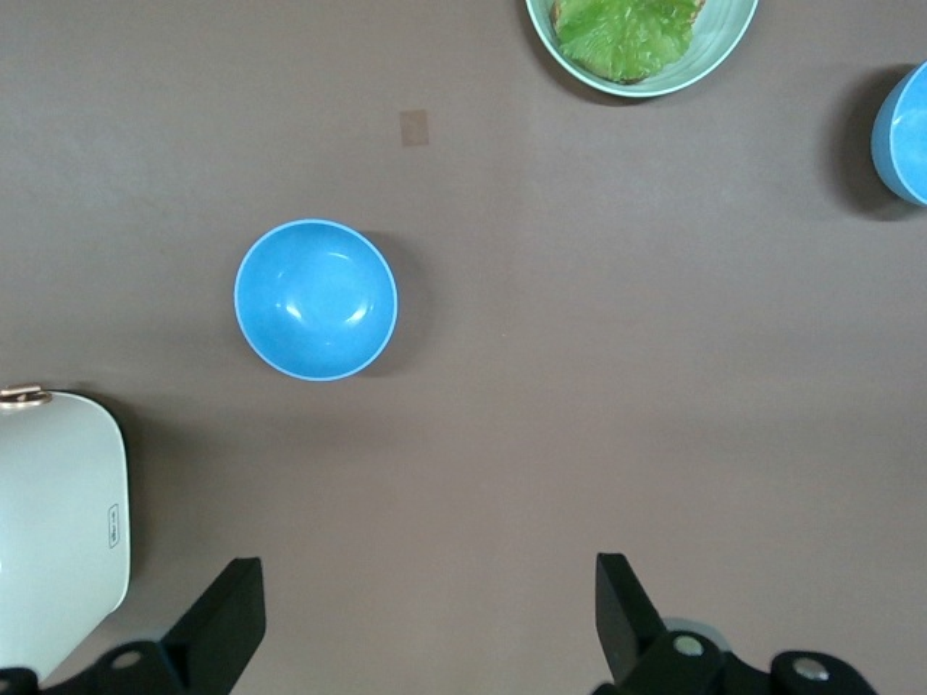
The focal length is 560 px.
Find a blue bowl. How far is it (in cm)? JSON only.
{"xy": [316, 300], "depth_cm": 51.0}
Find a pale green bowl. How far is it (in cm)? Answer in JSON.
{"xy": [722, 22], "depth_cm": 47.5}
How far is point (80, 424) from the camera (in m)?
0.486
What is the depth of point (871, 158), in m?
0.509
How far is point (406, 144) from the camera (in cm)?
49.7
